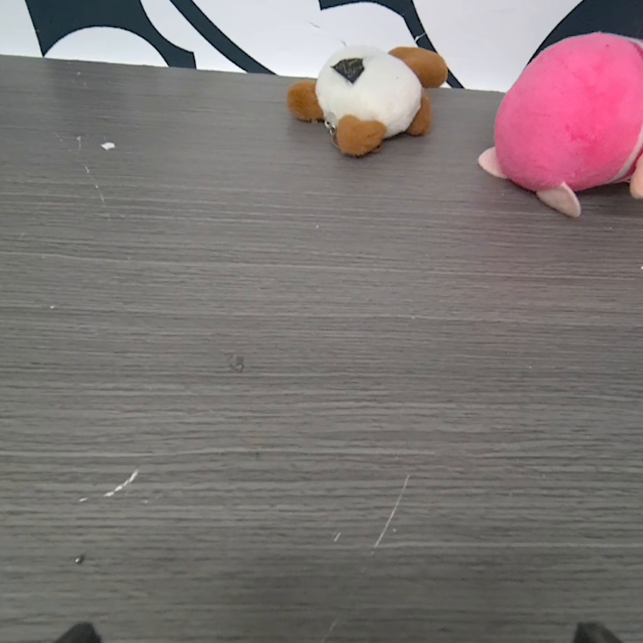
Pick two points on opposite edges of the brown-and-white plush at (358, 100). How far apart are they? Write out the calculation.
True size ≈ 10.5 cm
Edge pixels: (302, 120), (447, 69)
Size in pixels = √((447 - 302)² + (120 - 69)²) = 154 px
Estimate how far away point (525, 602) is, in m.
0.152
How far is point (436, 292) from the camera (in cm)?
23.5
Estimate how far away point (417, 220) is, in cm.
26.8
